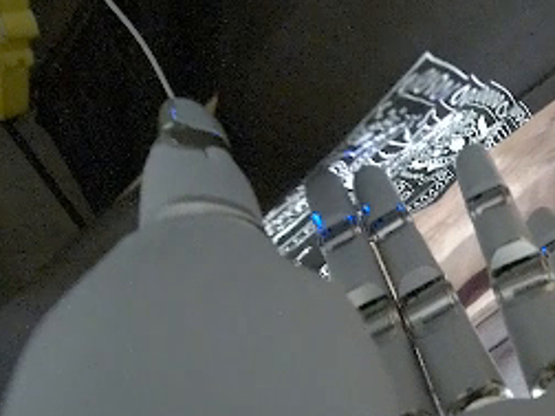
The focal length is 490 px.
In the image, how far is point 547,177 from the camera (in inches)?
28.90

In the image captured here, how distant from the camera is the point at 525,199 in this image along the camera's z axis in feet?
2.475

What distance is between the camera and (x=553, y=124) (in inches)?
28.97

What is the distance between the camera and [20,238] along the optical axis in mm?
1241
